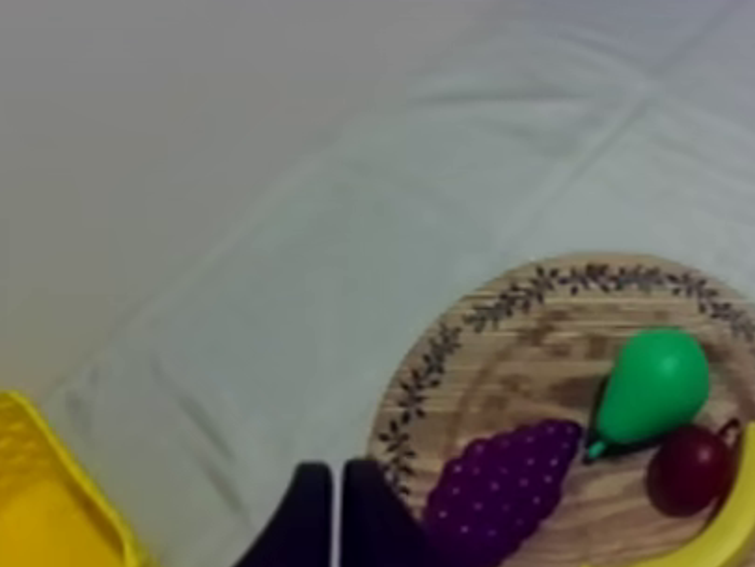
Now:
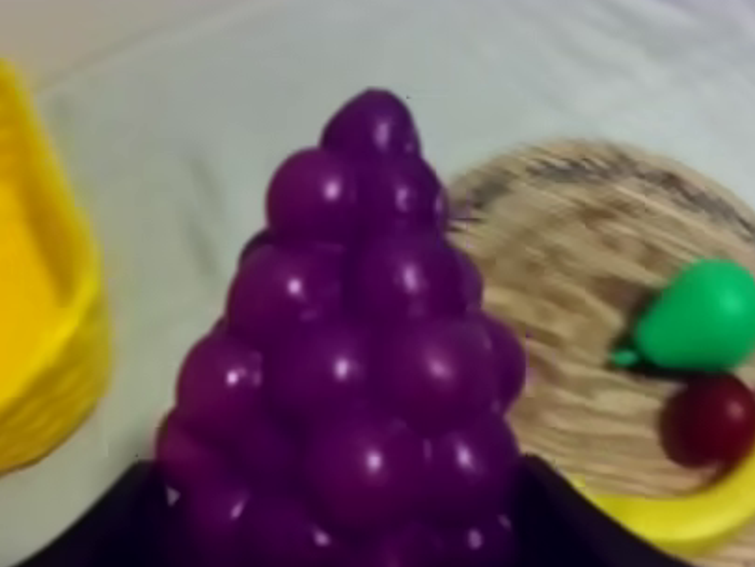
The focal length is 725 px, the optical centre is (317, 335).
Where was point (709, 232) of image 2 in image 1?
[641, 300]
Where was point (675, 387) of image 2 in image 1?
[652, 451]
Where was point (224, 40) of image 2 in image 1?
[186, 300]
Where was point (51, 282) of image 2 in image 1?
[114, 555]
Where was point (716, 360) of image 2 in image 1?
[676, 417]
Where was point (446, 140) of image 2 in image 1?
[392, 321]
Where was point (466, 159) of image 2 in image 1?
[414, 330]
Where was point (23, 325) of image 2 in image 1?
out of view
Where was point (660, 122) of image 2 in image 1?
[571, 219]
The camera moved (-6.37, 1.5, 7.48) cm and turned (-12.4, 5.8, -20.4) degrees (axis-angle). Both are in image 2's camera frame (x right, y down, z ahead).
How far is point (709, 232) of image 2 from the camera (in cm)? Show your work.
Same point in image 1: (641, 300)
Lens distortion: too large to triangulate
Depth by eye ~ 43.4 cm
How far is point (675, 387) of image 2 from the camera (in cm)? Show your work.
Same point in image 1: (652, 451)
Lens distortion: too large to triangulate
Depth by eye ~ 40.5 cm
